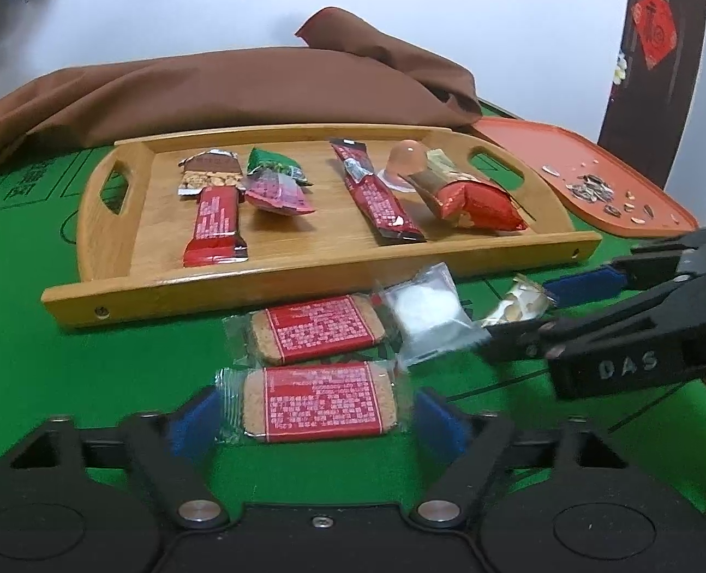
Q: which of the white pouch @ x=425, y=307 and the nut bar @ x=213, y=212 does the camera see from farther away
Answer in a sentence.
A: Ranking the white pouch @ x=425, y=307 and the nut bar @ x=213, y=212 by depth, the farther comes out as the nut bar.
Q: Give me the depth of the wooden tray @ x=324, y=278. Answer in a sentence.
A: In camera coordinates, the wooden tray @ x=324, y=278 has a depth of 214 millimetres.
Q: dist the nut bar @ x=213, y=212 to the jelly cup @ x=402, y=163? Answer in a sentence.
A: The 3D distance between the nut bar @ x=213, y=212 and the jelly cup @ x=402, y=163 comes to 166 millimetres.
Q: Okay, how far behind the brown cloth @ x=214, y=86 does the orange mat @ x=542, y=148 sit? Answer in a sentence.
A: Relative to the camera, the orange mat @ x=542, y=148 is deeper than the brown cloth @ x=214, y=86 by 117 millimetres.
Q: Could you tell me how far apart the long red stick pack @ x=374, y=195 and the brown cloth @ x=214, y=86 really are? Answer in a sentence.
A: From the long red stick pack @ x=374, y=195 to the brown cloth @ x=214, y=86 it is 294 millimetres.
